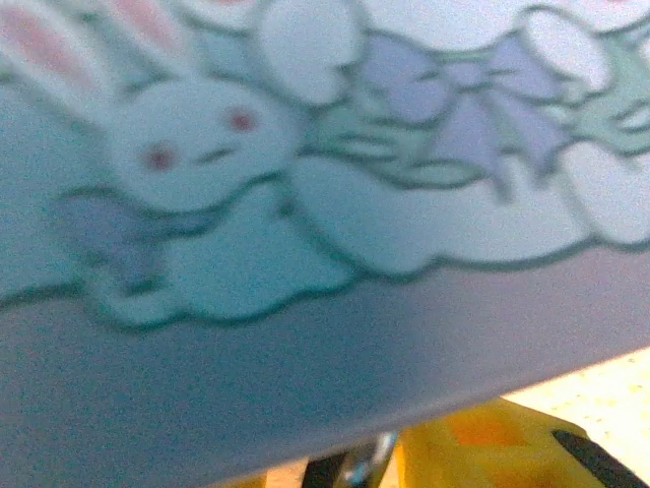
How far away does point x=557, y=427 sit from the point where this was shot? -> ~6.4 centimeters.
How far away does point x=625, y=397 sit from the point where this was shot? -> ~11.5 centimeters.
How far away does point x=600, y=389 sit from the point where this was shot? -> ~11.3 centimeters.
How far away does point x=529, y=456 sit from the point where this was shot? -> ~5.7 centimeters.
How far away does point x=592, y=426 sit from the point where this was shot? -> ~11.0 centimeters.
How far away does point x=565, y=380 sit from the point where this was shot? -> ~11.2 centimeters.
